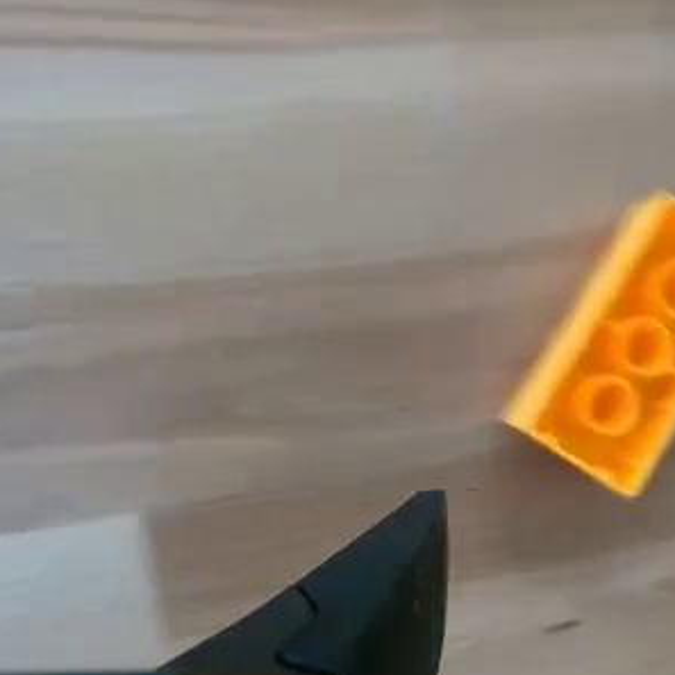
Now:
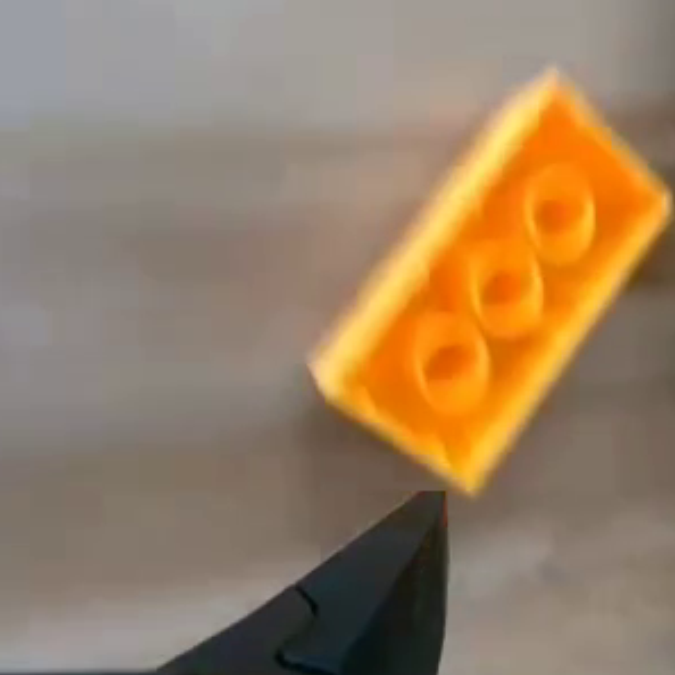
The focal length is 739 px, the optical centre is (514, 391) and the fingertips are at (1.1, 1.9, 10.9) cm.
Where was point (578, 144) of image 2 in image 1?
out of view
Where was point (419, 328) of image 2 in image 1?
[583, 380]
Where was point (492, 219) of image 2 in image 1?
[629, 299]
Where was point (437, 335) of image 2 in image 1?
[597, 384]
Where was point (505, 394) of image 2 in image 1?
[654, 426]
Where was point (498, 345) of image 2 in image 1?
[643, 389]
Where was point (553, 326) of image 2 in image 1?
out of view
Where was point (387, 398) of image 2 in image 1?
[564, 434]
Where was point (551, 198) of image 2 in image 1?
[672, 281]
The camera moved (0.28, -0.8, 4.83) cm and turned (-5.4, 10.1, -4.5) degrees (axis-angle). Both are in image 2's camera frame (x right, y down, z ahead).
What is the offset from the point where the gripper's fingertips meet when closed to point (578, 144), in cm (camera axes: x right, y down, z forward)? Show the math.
Match in image 1: out of view, so can't triangulate
Depth ≈ 12.7 cm
Right of the camera = (x - centre x) · depth / focal length = (578 - 514) · 12.7 / 739 = 1.1 cm
Down from the camera = (y - centre y) · depth / focal length = (144 - 391) · 12.7 / 739 = -4.2 cm
From the fingertips = (right, down, depth) - fingertips = (1.1, -4.2, 12.7) - (1.1, 1.9, 10.9) = (0.0, -6.1, 1.8) cm
Between the fingers? no
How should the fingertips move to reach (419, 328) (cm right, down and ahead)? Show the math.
Match in image 1: (583, 380)
Lens distortion: small
With the camera's turn undone = (583, 380) rotated by (5.4, -10.1, 4.5) degrees = (456, 310)
Parallax in x = 456 - 419 = 37 px
Pixels from centre = 456 - 514 = -58 px
Depth = (focal length · move right - pixels from centre · move ahead) / parallax = (739 · 0.28 - (-58) · 4.83) / 37 = (206.92 - (-280.14)) / 37 = 487.06 / 37 = 13.2 cm
Right of the camera = (x - centre x) · depth / focal length = (419 - 514) · 13.2 / 739 = -1.7 cm
Down from the camera = (y - centre y) · depth / focal length = (328 - 391) · 13.2 / 739 = -1.1 cm
From the fingertips = (right, down, depth) - fingertips = (-1.7, -1.1, 13.2) - (1.1, 1.9, 10.9) = (-2.8, -3.0, 2.3) cm
Between the fingers? no
